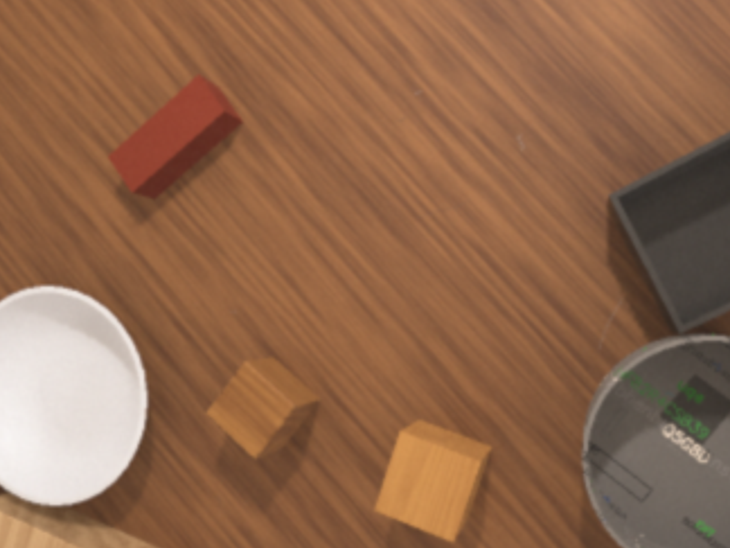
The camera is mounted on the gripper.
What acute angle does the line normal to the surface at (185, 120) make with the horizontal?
90°
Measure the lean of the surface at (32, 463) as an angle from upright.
46°
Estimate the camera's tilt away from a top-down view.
18°
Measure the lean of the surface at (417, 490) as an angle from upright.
90°
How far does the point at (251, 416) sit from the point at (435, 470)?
99 millimetres
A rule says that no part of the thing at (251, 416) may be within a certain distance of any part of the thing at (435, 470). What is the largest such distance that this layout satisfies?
55 millimetres
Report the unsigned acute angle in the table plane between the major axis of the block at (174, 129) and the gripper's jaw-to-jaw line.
36°
